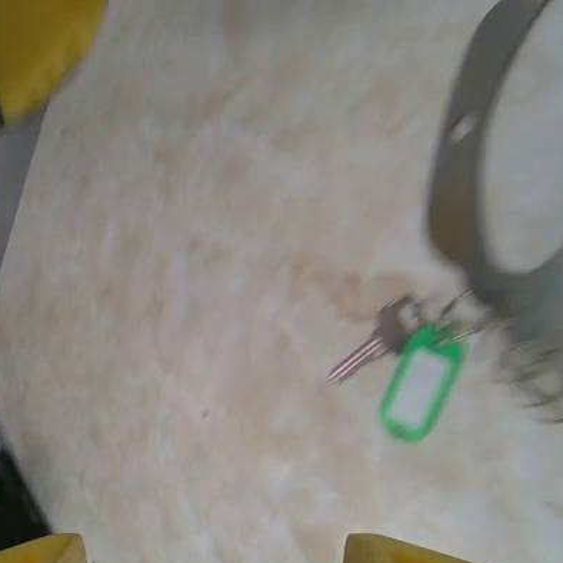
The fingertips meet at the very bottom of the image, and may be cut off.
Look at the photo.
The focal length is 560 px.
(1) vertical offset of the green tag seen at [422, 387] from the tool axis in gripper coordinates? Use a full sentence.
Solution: Shift 4.0 centimeters down.
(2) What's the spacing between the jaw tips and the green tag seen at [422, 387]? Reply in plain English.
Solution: Distance from the fingertips to the green tag seen at [422, 387]: 15.8 centimeters.
